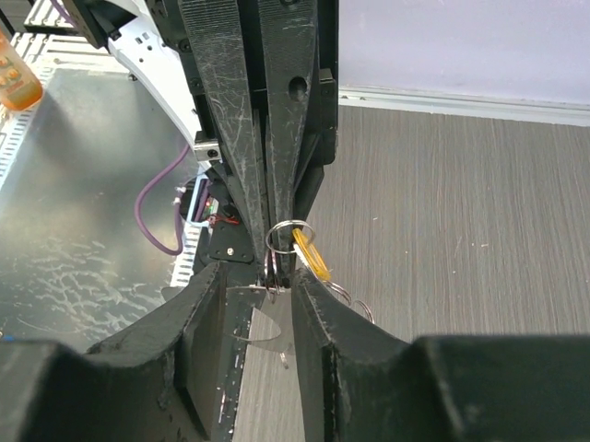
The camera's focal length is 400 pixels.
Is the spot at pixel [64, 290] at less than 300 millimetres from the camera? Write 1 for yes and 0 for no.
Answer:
0
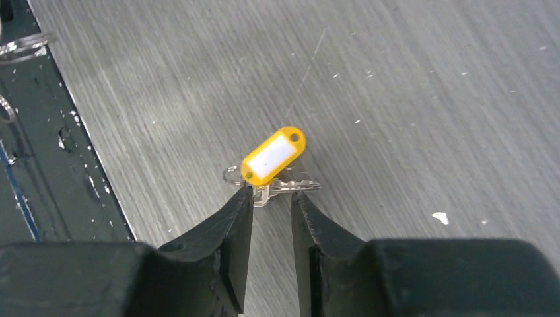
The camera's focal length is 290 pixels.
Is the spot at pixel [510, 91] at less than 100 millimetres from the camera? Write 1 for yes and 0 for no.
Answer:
0
